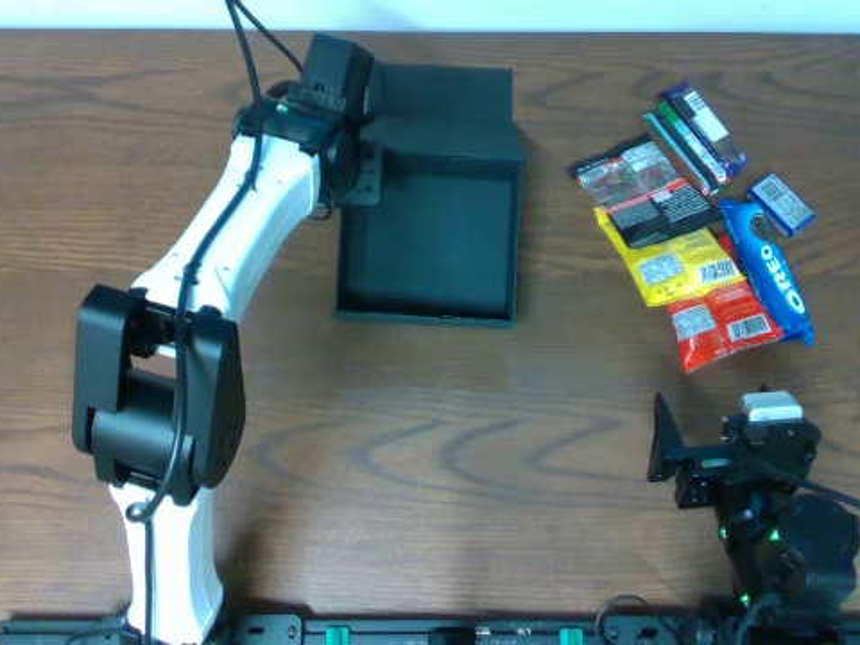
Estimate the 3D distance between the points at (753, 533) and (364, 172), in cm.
47.8
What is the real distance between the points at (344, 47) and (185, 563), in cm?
42.7
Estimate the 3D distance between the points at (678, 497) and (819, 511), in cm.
15.2
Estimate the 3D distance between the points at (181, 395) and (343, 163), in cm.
25.9
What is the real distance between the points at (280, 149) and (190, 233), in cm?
10.4
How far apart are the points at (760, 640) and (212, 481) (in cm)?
41.6
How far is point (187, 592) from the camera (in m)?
0.625
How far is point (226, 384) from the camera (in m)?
0.505
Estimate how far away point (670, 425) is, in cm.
72.5
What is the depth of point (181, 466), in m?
0.512
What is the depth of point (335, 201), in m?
0.809
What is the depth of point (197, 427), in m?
0.498
